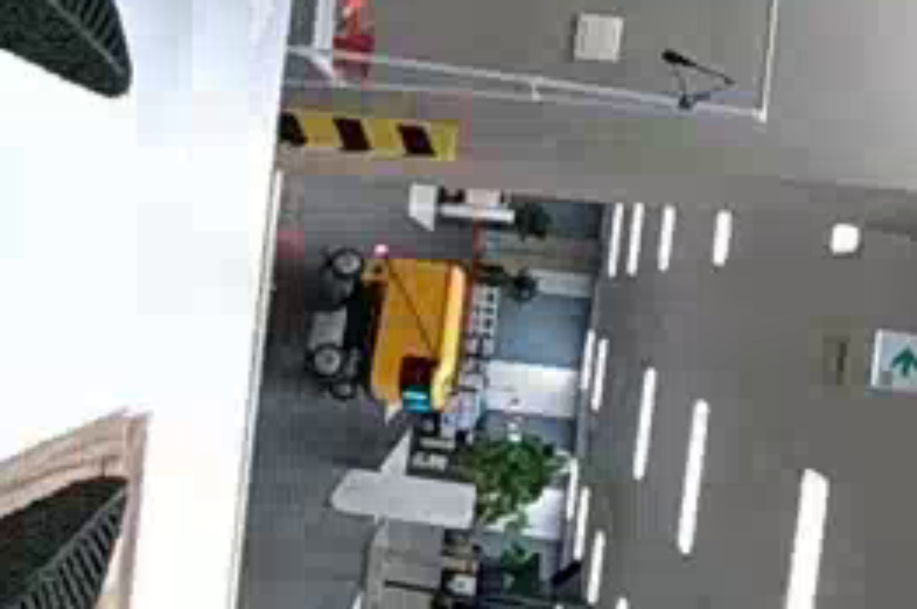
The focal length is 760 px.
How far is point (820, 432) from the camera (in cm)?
398.1
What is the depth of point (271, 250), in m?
3.178
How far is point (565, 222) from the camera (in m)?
13.901
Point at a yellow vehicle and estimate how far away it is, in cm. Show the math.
Position in the image: (386, 337)
Edge pixels: (378, 399), (396, 260)
Apparent span = sqrt((396 - 378)^2 + (399 - 260)^2) = 140 px
Physical span ≈ 73.1 cm
Distance from the camera = focal length * physical span / apparent span = 760 * 73.1 / 140 = 396.8 cm
